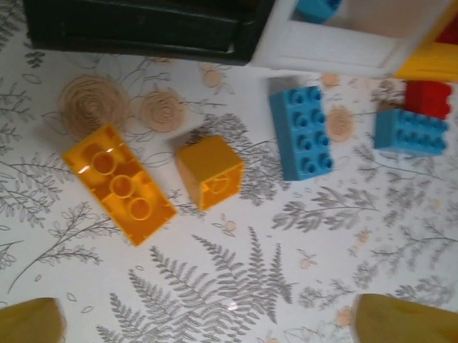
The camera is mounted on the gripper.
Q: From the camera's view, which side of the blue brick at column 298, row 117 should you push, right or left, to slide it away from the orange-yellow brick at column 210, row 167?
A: left
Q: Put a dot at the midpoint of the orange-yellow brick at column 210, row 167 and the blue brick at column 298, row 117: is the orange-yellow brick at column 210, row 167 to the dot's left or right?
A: left
